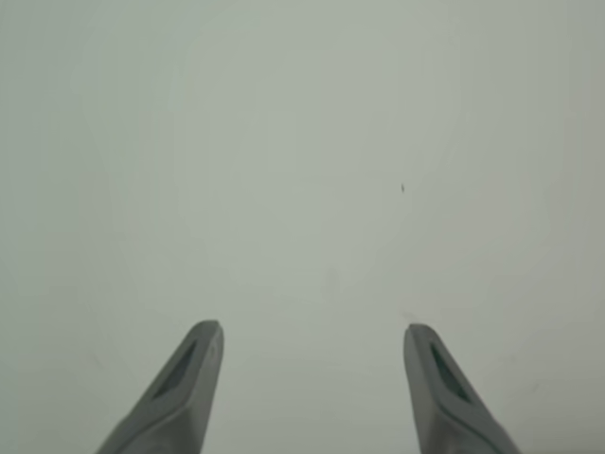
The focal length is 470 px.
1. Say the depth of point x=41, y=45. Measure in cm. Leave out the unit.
57.1
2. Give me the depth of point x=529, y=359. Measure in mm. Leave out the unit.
546
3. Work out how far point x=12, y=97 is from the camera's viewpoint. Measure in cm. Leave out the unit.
58.3
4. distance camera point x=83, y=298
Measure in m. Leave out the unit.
0.602
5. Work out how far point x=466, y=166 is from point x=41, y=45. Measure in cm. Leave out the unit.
50.5
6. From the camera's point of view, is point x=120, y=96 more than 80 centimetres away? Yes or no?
No
